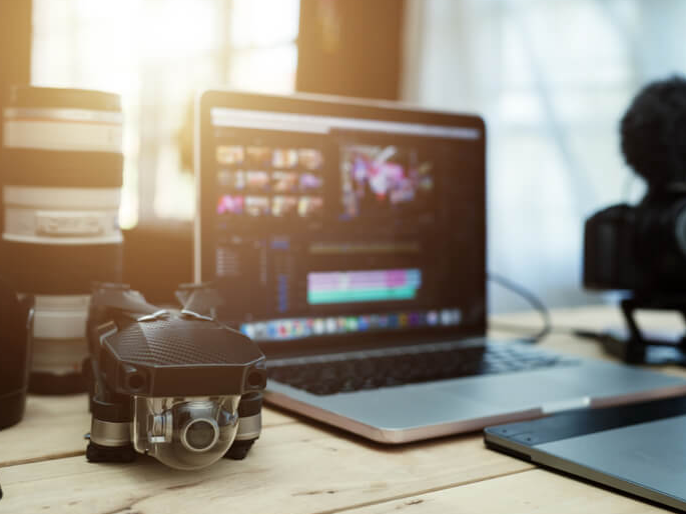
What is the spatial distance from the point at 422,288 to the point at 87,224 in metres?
0.41

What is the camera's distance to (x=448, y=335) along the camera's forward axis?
0.95 m

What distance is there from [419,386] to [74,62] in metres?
4.37

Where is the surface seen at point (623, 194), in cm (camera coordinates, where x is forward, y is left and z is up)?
(202, -72, 16)

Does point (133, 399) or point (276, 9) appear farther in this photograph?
point (276, 9)

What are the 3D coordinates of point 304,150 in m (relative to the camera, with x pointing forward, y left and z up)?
(0.85, 0.04, 0.12)

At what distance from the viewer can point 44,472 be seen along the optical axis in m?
0.50

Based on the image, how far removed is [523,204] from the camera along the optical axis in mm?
2242

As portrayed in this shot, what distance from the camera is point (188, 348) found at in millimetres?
486

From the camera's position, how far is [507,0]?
2.25 metres

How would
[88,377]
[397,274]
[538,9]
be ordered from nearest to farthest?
[88,377], [397,274], [538,9]

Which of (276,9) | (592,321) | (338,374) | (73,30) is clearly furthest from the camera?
(73,30)

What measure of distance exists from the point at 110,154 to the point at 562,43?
5.65ft

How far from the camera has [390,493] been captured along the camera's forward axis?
0.49m

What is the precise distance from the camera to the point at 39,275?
67 cm

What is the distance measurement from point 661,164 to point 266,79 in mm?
2298

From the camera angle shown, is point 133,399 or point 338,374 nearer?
point 133,399

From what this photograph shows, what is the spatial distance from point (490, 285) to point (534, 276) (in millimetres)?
126

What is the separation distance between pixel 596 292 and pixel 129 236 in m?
0.65

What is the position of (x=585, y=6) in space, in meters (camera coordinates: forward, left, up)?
(2.09, -0.65, 0.67)

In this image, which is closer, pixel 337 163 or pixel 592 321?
pixel 337 163

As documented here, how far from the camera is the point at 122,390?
0.46 metres

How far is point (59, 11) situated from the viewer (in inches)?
181
